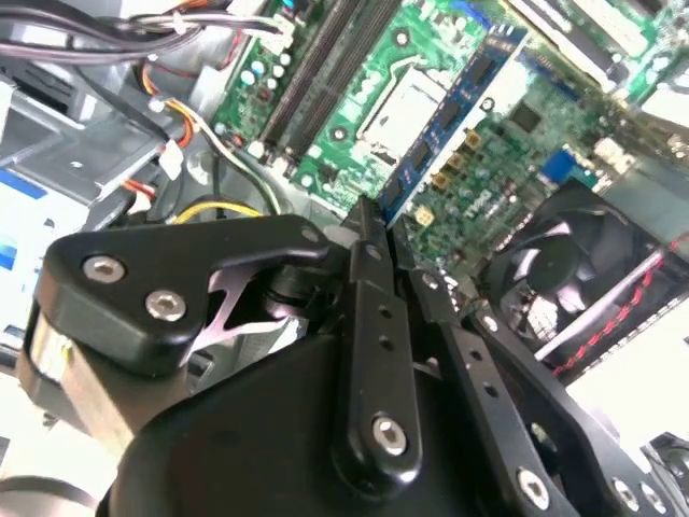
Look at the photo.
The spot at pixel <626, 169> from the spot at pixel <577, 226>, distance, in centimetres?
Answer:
6.9 cm
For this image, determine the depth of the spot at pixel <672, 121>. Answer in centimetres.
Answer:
26.0 cm
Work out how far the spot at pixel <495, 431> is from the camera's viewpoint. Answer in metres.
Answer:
0.075 m
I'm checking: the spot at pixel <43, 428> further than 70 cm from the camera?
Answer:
no
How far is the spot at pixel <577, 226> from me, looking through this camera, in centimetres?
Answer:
25.2 cm
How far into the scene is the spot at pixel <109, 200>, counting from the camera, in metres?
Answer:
0.259 m
